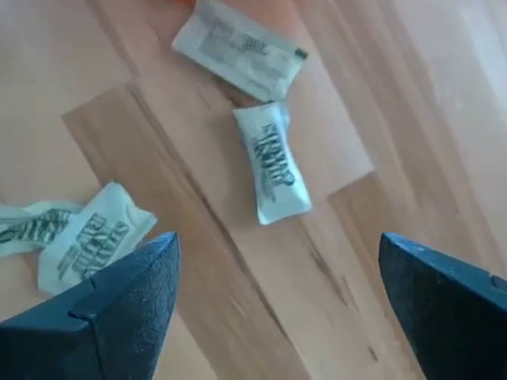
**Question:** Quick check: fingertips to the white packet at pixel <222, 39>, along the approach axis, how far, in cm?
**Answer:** around 9.7 cm

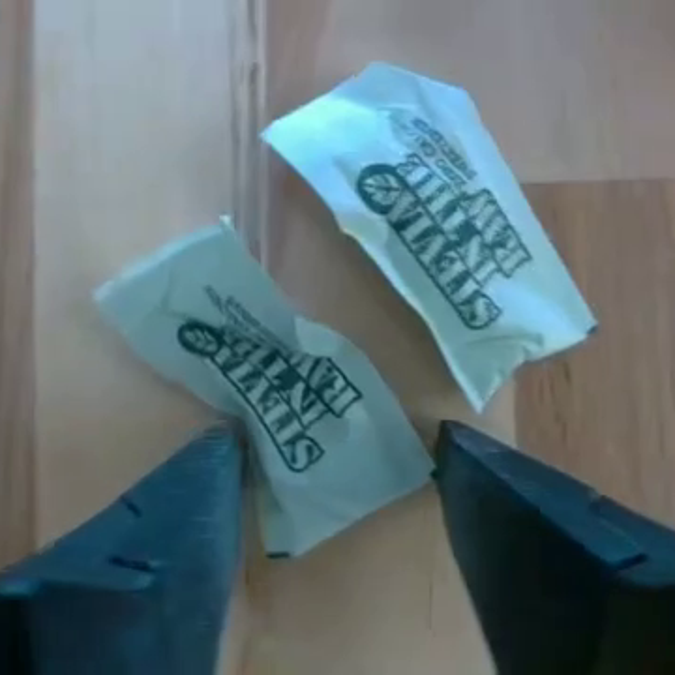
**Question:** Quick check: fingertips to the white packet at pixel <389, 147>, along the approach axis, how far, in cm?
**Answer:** around 1.1 cm

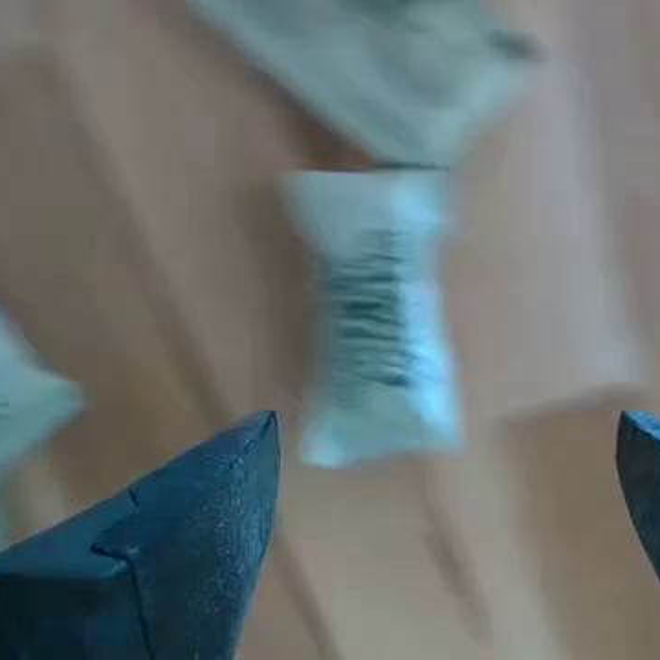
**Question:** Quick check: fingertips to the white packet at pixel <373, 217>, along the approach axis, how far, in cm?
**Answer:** around 2.5 cm

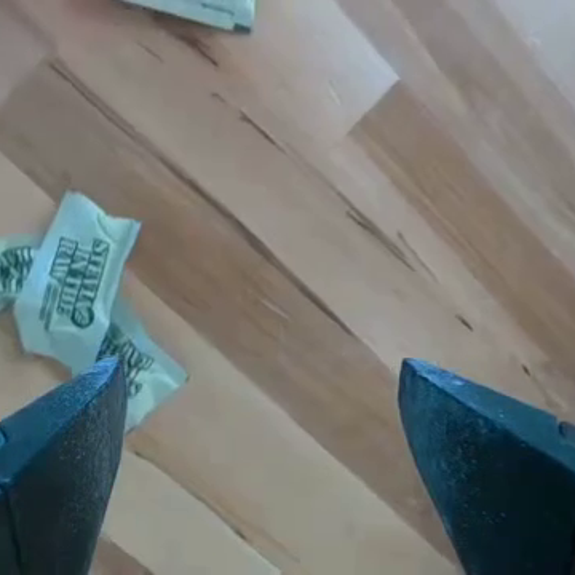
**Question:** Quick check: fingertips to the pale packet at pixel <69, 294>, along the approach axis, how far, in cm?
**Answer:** around 8.3 cm

